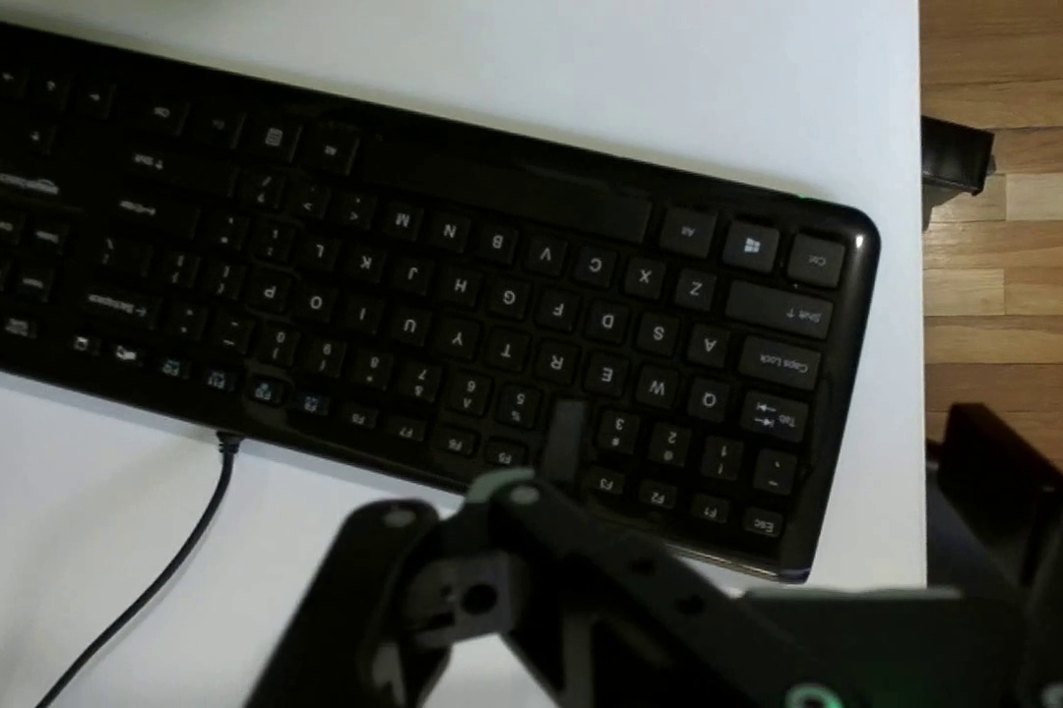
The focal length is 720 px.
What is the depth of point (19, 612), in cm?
30.0
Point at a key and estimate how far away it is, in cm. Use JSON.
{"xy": [772, 308], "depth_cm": 25.9}
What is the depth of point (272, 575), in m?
0.290
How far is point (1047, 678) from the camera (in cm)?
7.1
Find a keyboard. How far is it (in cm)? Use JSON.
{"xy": [330, 273], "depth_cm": 27.5}
